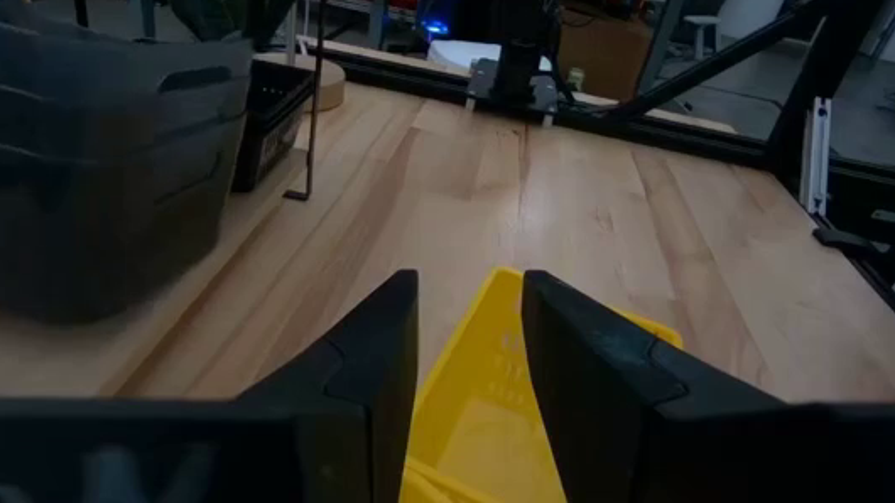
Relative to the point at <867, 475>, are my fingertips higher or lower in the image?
Higher.
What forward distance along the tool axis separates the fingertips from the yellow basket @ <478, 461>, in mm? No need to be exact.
127 mm.
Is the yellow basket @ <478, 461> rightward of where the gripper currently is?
Yes.
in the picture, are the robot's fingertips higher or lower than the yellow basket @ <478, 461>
Higher.
